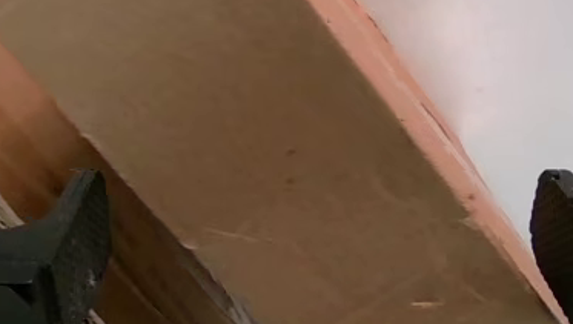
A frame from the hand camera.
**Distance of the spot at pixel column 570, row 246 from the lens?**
Around 14.2 cm.

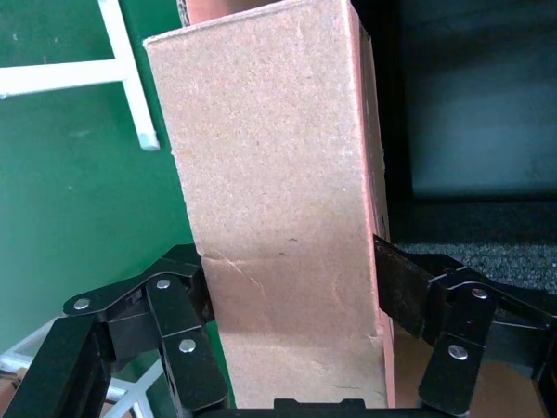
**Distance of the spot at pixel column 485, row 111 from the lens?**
Around 38.4 cm.

